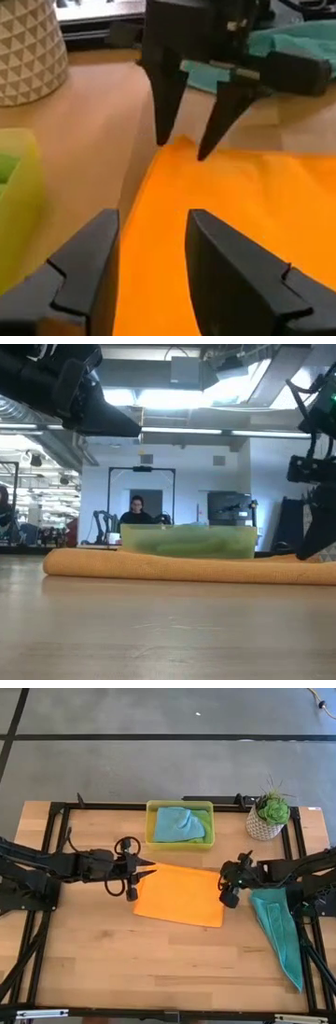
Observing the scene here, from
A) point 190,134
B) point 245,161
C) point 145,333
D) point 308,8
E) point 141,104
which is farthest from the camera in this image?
point 308,8

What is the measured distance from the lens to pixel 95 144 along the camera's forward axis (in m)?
0.45

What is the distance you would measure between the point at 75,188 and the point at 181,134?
12.1cm

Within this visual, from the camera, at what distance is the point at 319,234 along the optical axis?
33.3 cm

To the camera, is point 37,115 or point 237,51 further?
point 37,115

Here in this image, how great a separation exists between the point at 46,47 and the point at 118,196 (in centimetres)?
23.1

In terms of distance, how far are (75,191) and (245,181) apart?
0.502 feet

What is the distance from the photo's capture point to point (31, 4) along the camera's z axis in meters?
0.47

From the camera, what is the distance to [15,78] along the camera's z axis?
49.9 cm

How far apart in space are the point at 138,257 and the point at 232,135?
165 millimetres

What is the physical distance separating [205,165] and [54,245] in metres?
0.15

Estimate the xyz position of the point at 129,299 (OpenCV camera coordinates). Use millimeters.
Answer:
(-28, 92, 306)

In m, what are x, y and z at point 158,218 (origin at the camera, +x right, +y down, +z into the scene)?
(-0.009, 0.042, 0.360)

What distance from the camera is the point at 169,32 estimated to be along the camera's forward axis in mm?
313

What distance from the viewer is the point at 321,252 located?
32.3cm

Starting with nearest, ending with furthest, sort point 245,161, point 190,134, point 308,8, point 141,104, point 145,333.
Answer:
point 145,333, point 245,161, point 190,134, point 141,104, point 308,8

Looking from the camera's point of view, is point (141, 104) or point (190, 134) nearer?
point (190, 134)

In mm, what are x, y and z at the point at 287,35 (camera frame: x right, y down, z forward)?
(137, -155, 522)

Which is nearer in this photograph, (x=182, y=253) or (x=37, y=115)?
(x=182, y=253)

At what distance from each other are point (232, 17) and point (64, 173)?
0.21 m

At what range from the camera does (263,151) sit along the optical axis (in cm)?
40.5

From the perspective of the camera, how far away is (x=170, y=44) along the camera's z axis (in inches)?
12.55

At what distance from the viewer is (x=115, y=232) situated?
0.09 metres
